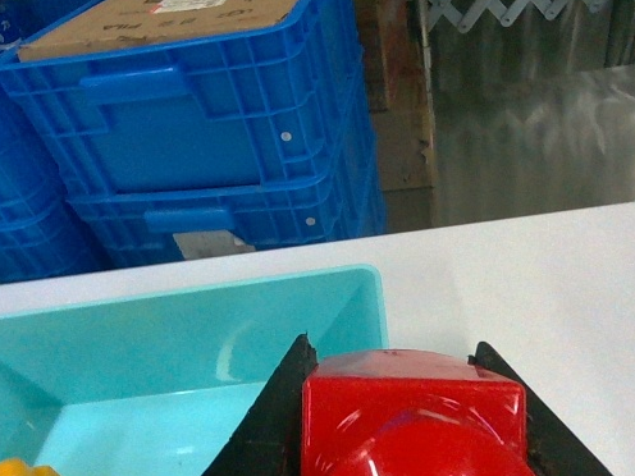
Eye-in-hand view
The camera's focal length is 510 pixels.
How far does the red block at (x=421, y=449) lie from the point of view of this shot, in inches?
Around 2.4 in
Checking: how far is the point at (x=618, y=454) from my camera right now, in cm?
Around 31.9 cm
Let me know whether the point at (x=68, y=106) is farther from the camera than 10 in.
Yes
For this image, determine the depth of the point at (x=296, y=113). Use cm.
Around 50.1 cm
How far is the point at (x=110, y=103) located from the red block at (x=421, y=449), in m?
Around 0.515 m
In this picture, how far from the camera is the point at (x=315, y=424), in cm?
Around 7.2 cm
